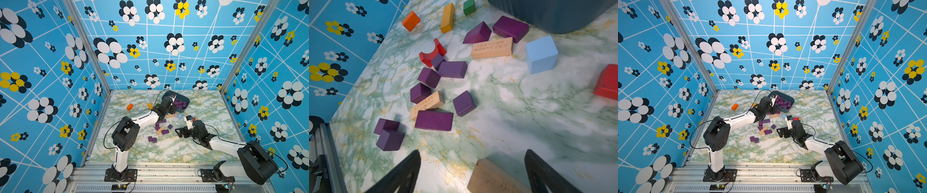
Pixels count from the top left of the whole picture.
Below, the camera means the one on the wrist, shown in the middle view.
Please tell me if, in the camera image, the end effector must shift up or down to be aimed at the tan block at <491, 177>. down
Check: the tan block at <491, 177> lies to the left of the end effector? no
